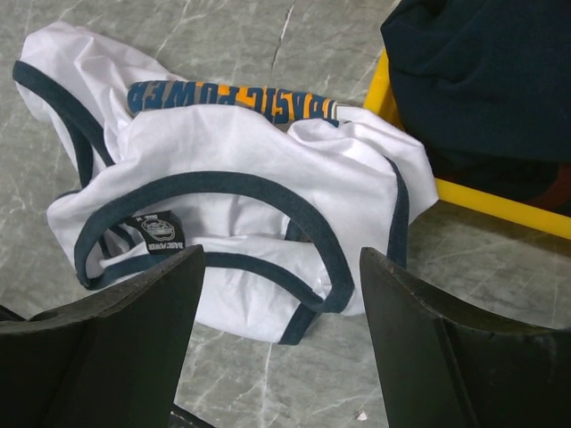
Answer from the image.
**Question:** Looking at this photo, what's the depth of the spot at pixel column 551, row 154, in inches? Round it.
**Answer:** 8 in

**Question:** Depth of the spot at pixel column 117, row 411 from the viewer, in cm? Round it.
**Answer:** 8 cm

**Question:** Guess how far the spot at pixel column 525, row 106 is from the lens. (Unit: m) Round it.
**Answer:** 0.18 m

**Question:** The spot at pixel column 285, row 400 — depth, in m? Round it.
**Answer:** 0.31 m

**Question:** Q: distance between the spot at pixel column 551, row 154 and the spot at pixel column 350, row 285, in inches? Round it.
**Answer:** 5 in

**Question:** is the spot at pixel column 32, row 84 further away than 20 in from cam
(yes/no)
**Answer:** no

